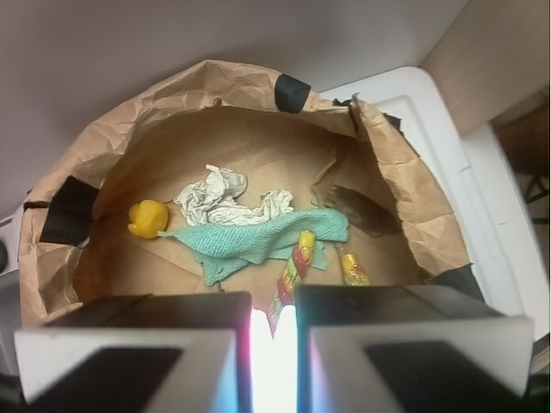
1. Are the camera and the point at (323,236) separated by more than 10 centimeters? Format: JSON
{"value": true}
